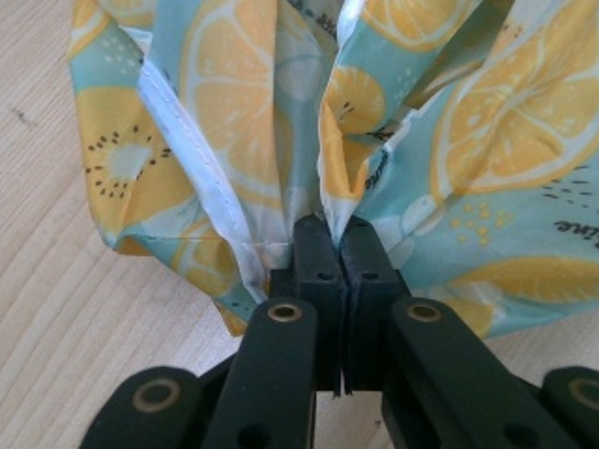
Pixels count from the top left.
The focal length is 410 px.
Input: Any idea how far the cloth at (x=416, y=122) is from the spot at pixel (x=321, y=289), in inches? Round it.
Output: 2 inches
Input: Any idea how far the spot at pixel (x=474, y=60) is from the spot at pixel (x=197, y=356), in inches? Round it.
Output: 5 inches
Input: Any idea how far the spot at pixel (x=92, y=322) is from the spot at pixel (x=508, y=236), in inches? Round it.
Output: 5 inches
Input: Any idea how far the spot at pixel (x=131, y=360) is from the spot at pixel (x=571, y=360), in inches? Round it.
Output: 5 inches
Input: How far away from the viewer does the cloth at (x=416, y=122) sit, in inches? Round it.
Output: 4 inches
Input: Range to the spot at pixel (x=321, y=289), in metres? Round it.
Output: 0.08 metres
